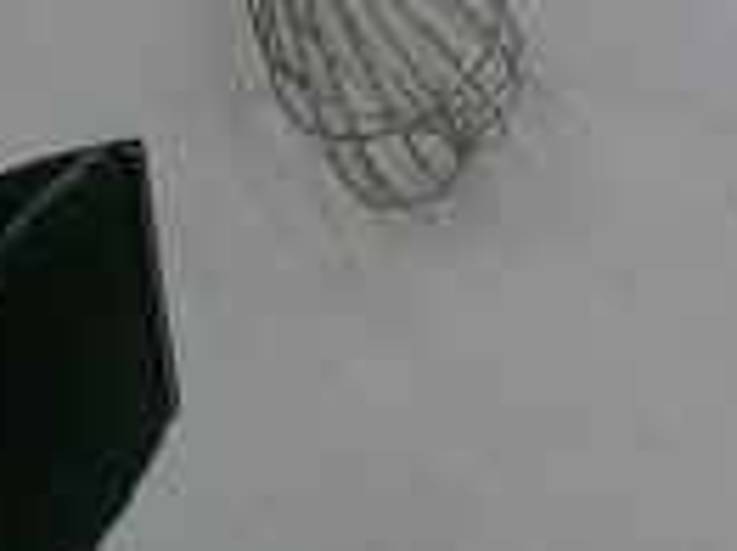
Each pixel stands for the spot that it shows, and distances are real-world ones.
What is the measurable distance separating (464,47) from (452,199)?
55mm

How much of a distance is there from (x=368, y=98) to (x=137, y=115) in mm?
57

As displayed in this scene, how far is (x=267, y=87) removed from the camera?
1.033 feet

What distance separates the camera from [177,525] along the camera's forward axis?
9.17 inches

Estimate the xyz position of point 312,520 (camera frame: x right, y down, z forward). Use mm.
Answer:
(-8, 43, 229)

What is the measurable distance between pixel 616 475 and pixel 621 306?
0.130 feet

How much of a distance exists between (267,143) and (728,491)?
141 mm

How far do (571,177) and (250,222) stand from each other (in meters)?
0.072

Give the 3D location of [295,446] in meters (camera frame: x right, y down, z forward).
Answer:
(-0.012, 0.031, 0.240)

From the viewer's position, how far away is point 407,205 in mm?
277

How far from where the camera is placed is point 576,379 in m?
0.237

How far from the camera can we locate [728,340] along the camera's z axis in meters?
0.236

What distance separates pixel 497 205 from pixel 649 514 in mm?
84

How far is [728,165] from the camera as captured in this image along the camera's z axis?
26.8 cm

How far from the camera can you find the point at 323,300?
0.263 m

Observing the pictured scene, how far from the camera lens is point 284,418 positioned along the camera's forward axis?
0.804 ft

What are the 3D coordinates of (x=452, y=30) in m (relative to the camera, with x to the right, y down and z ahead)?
(0.022, -0.064, 0.318)

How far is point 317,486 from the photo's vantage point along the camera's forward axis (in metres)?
0.233
